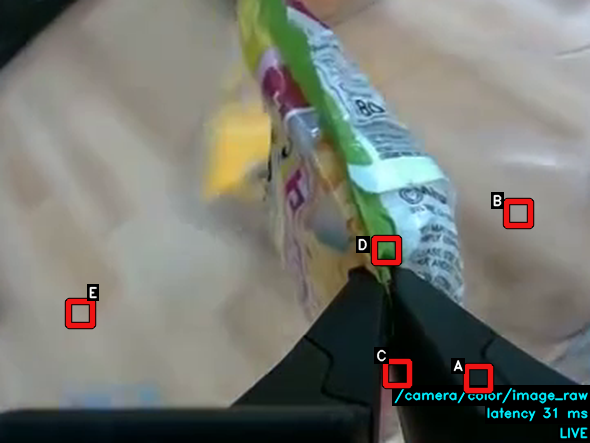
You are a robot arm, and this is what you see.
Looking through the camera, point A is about 0.063 m away.
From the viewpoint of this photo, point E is 0.459 m away.
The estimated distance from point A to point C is 0.035 m.
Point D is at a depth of 0.100 m.
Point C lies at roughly 0.097 m from the camera.
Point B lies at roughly 0.355 m from the camera.
